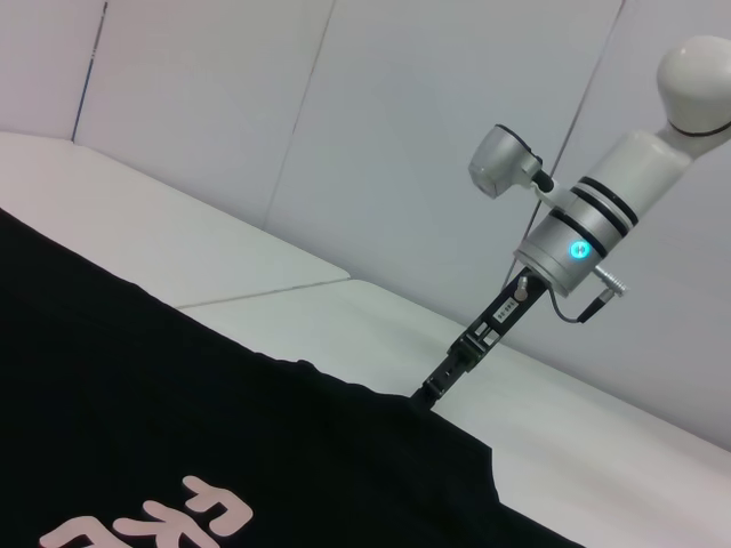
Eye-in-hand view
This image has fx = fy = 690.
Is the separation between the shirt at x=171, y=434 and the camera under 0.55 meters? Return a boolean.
true

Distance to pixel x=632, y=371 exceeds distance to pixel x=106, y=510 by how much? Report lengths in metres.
about 0.470 meters

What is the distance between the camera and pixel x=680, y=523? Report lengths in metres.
about 0.549 meters

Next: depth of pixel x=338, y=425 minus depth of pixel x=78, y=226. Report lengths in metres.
about -0.232 meters

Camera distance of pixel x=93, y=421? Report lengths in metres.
about 0.410 meters

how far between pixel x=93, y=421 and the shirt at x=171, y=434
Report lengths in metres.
about 0.046 meters

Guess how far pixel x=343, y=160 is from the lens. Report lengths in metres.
about 0.919 meters

